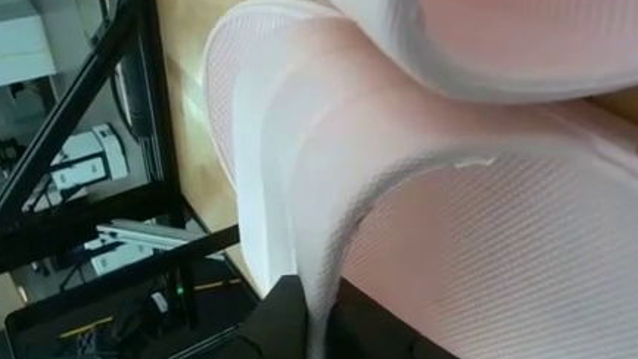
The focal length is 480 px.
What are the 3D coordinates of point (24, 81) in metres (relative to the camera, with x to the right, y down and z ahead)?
(-2.658, -0.891, 4.078)

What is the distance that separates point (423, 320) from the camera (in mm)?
163

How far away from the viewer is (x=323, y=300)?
0.291 feet

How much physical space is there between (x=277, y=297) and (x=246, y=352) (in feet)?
0.075

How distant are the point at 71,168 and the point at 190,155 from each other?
454.4 centimetres

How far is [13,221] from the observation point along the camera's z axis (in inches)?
18.43

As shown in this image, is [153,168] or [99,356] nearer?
[153,168]

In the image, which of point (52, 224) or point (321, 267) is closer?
point (321, 267)

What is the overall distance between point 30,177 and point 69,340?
32.4cm

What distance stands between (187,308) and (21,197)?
332 millimetres

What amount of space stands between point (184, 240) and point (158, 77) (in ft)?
0.597

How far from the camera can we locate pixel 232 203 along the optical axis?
1.486 ft

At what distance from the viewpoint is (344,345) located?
79 mm

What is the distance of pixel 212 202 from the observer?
1.630 ft

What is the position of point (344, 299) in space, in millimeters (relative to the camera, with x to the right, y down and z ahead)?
(4, 23, 90)

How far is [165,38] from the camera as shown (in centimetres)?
45.0

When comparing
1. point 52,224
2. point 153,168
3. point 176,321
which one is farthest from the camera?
point 176,321

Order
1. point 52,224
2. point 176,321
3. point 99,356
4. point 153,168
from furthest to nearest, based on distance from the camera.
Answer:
1. point 176,321
2. point 99,356
3. point 153,168
4. point 52,224

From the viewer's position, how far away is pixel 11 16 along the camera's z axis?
12.641ft

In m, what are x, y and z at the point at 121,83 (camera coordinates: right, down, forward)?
(-0.222, -0.108, 0.521)

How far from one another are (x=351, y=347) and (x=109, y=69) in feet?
1.443

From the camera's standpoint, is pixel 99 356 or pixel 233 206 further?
pixel 99 356

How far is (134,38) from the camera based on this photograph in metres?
0.445
